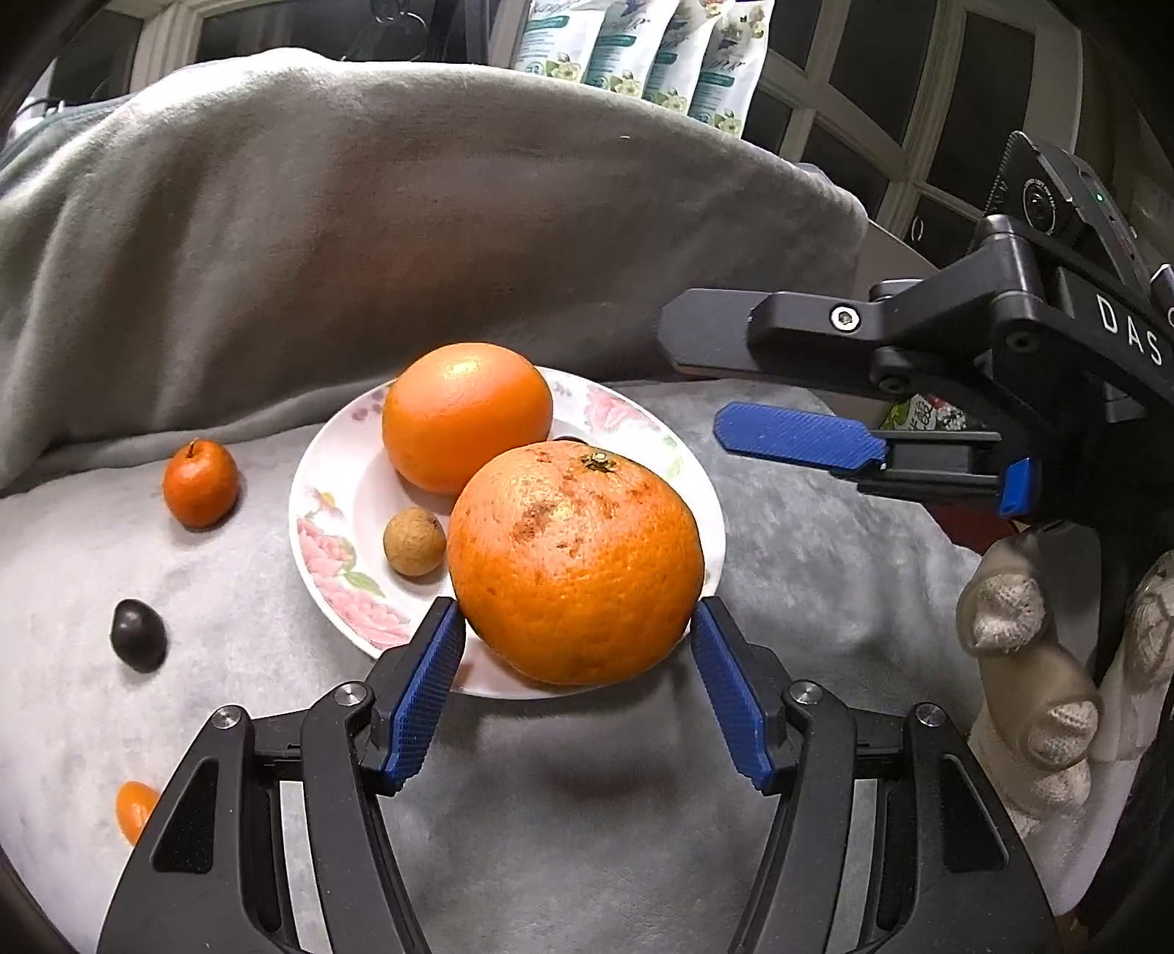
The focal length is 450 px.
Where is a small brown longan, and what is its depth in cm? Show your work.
Position in the image: (414, 541)
Endpoints: (402, 511), (428, 576)
Size in the image = √((428 - 402)² + (576 - 511)²) = 70 px
Real size ≈ 2.6 cm
Distance = focal length × real size / size in the image = 450 × 2.6 / 70 = 16.7 cm
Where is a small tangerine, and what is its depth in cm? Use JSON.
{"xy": [201, 483], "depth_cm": 14.5}
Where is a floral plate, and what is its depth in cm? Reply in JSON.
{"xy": [322, 514], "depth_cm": 15.3}
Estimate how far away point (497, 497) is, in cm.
10.8
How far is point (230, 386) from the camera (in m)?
0.19
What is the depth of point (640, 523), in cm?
10.6
